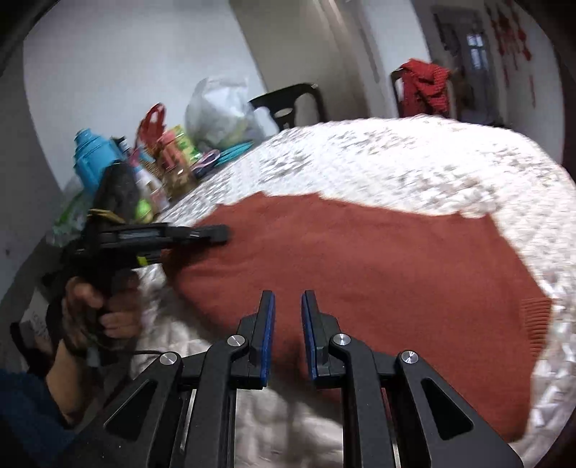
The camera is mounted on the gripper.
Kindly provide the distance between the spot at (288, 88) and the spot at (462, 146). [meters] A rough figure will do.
Best guess: 0.75 metres.
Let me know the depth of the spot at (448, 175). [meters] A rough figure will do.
It's 0.25 metres away.
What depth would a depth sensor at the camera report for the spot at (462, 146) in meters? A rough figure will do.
The spot at (462, 146) sits about 0.31 metres away.
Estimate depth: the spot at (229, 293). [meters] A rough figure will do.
0.18 metres.
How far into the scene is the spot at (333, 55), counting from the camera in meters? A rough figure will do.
Its depth is about 0.83 metres.
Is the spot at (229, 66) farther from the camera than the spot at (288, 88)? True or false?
true
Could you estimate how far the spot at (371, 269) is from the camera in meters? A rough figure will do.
0.17 metres, roughly.
